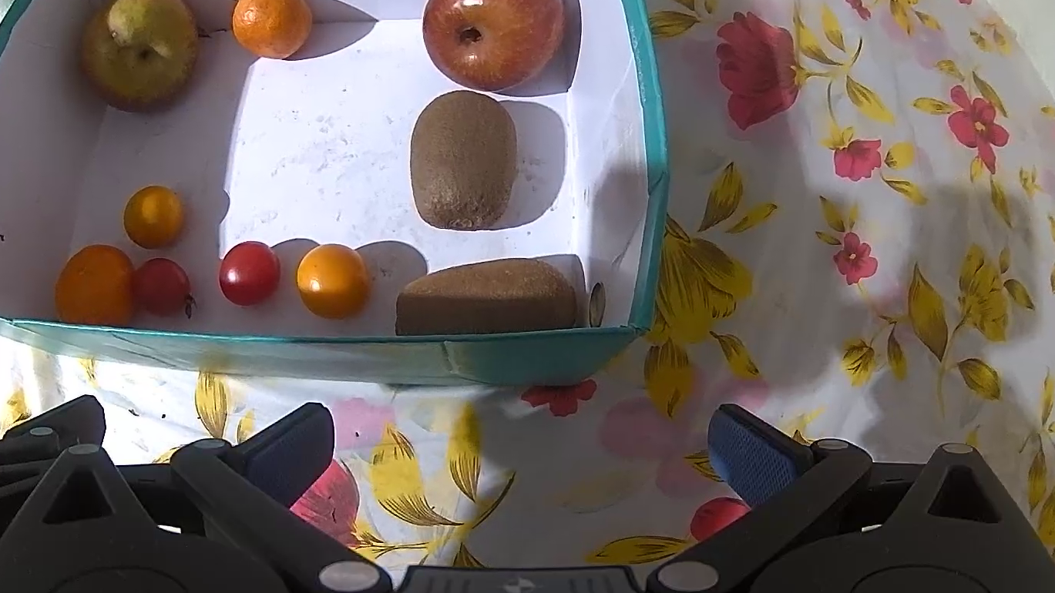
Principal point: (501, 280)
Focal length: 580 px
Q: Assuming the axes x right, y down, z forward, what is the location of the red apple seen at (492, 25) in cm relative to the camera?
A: (-1.2, -11.1, 24.2)
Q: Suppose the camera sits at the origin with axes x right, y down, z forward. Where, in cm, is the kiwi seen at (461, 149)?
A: (-2.4, -5.2, 24.2)
